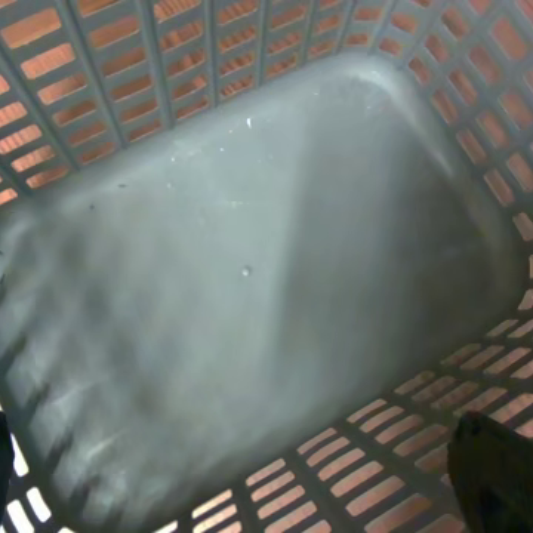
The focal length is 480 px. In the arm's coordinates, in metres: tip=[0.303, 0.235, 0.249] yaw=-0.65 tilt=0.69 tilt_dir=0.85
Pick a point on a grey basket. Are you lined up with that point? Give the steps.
Grey basket: pixel (9, 89)
Where the gripper would land, going straight down: (204, 398)
Gap right in the image: about -0.099 m
Gap up in the image: about 0.145 m
Image right, in the arm's axes = (cos(yaw), sin(yaw)) = (cos(-0.65), sin(-0.65)) = (0.796, -0.605)
Image up, in the arm's axes = (-sin(yaw), cos(yaw)) = (0.605, 0.796)
Move = gap right * image right + gap up * image up = -0.099 * (0.796, -0.605) + 0.145 * (0.605, 0.796) = (0.009, 0.175) m
New position = tip + move = (0.303, 0.235) + (0.009, 0.175) = (0.312, 0.410) m
Length of the move = sqrt(0.009^2 + 0.175^2) = 0.175 m
Lined up (within 0.02 m)? 0.175 >= 0.02, so no
